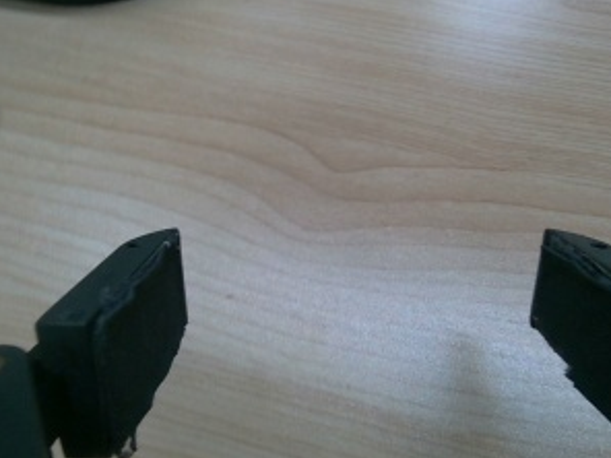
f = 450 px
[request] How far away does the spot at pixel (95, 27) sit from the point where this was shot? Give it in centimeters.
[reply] 21 cm from the camera.
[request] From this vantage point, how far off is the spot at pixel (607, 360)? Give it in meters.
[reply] Its depth is about 0.07 m.
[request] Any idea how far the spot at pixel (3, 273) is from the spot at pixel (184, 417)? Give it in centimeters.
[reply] Just about 8 cm.
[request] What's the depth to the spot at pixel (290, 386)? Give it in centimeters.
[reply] Its depth is about 13 cm.
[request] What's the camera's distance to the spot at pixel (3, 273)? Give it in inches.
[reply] Around 6 in.
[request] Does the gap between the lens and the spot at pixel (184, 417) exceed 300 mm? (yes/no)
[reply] No
